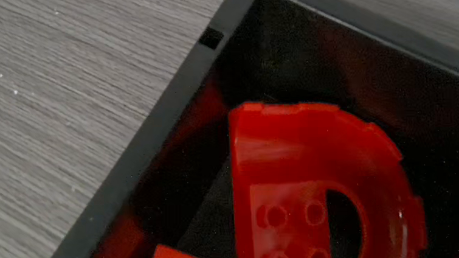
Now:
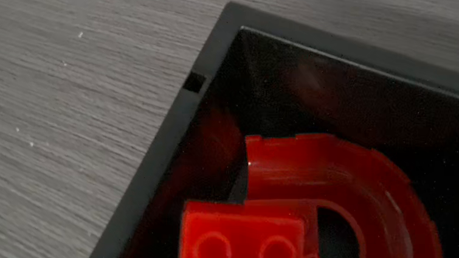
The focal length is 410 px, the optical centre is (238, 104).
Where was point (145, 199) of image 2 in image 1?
[154, 152]
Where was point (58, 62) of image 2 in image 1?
[49, 11]
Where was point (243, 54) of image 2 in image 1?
[261, 17]
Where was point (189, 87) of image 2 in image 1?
[205, 42]
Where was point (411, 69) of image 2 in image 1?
[434, 49]
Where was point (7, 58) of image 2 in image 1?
out of view
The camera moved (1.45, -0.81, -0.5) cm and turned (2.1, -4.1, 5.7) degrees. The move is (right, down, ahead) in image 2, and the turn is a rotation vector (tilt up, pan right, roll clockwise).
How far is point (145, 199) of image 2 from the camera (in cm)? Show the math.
In image 1: (154, 152)
Lens distortion: small, but non-square pixels can throw off triangulation
Depth: about 13.0 cm
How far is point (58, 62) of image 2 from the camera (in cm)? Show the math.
In image 1: (49, 11)
Lens distortion: small, but non-square pixels can throw off triangulation
Depth: about 26.7 cm
